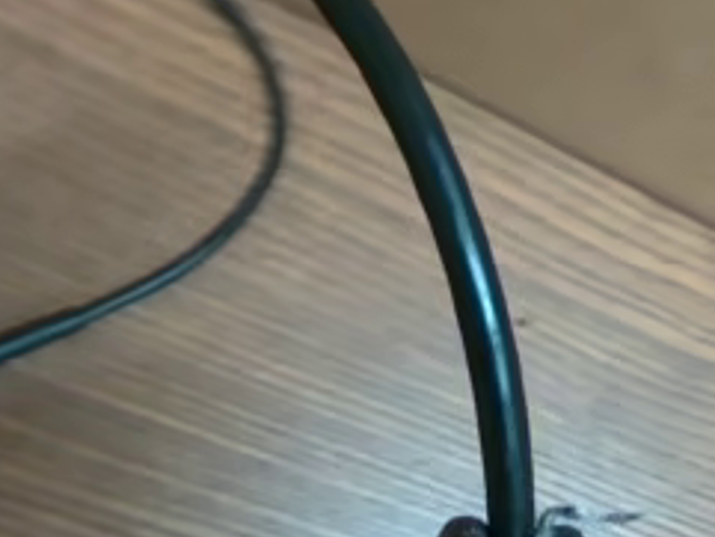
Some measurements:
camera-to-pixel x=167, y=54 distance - 0.298 metres
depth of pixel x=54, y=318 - 0.272 metres
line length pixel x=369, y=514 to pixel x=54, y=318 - 0.099 metres
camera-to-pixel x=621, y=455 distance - 0.289 metres
